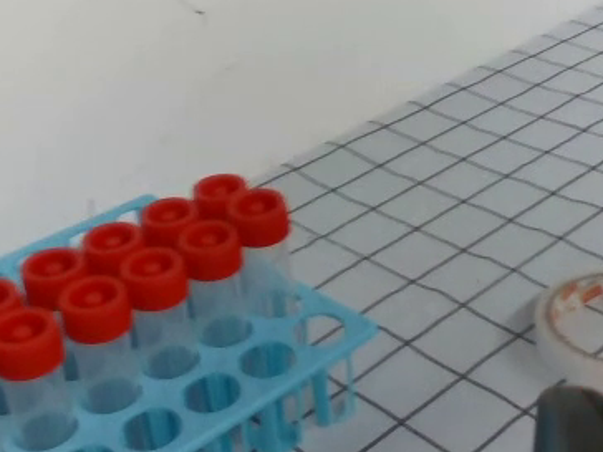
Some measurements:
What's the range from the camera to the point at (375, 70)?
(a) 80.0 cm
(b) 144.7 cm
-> (a) 80.0 cm
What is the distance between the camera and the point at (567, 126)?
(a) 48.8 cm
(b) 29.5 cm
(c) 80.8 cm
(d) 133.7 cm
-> (c) 80.8 cm
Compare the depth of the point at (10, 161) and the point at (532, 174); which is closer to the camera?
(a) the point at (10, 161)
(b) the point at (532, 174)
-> (a) the point at (10, 161)
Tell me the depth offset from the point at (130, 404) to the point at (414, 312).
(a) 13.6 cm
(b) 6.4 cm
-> (a) 13.6 cm
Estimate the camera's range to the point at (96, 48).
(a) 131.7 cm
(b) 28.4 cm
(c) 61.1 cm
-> (c) 61.1 cm
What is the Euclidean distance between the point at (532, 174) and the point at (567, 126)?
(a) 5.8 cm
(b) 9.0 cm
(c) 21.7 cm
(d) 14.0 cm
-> (b) 9.0 cm
